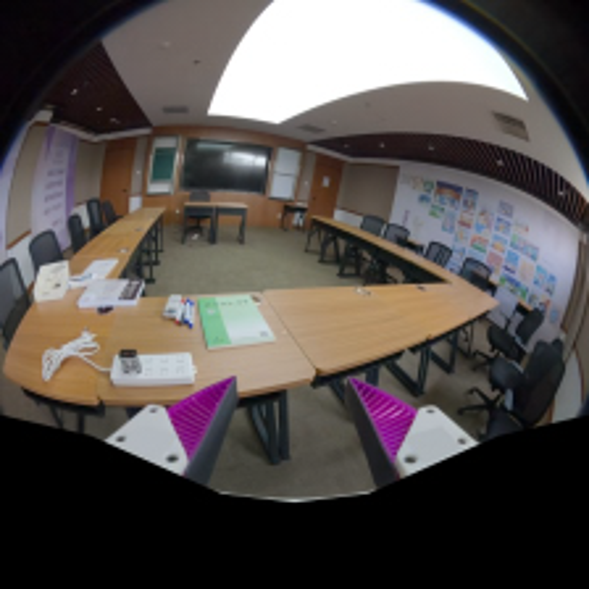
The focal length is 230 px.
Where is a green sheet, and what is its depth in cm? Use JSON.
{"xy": [235, 322], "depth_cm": 73.1}
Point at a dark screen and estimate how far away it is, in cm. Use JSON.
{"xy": [224, 164], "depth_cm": 500.1}
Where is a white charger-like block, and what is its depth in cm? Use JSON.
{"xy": [153, 369], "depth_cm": 44.7}
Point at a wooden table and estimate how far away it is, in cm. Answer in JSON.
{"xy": [316, 316], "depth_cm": 87.1}
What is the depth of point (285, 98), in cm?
246.7
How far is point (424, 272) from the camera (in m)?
2.194
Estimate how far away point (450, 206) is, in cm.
375.9
